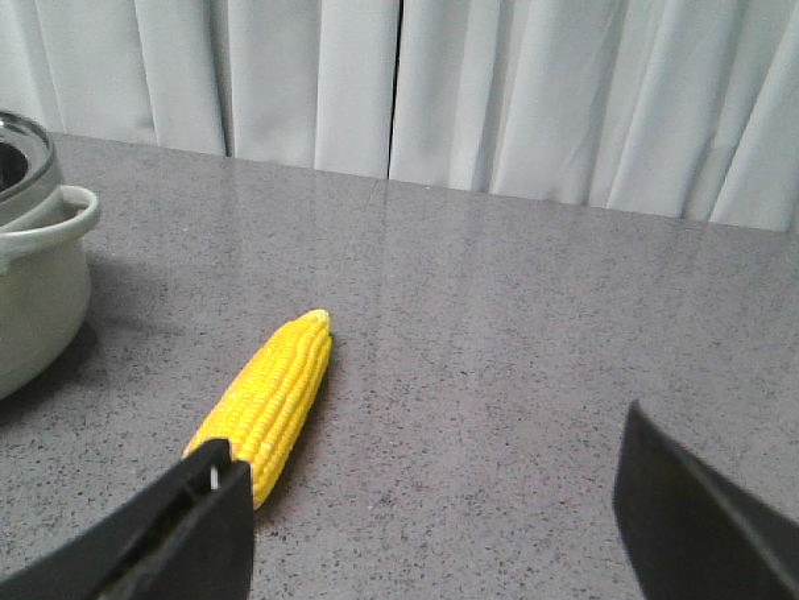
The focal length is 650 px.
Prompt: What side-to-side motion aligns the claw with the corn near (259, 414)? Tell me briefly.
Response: Roughly 92 millimetres to the left.

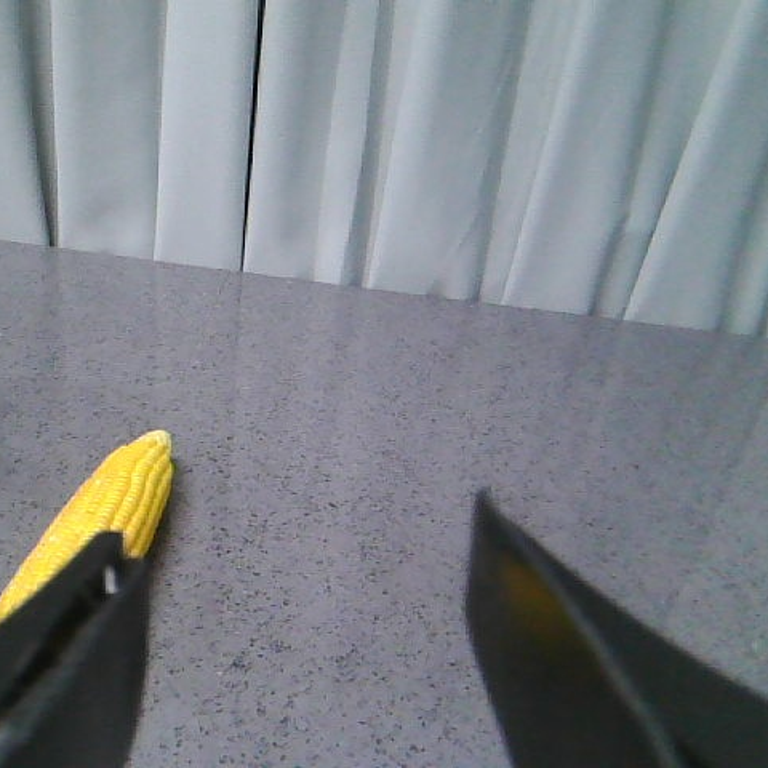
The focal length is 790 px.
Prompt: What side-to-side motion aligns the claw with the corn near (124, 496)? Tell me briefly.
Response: Roughly 90 millimetres to the left.

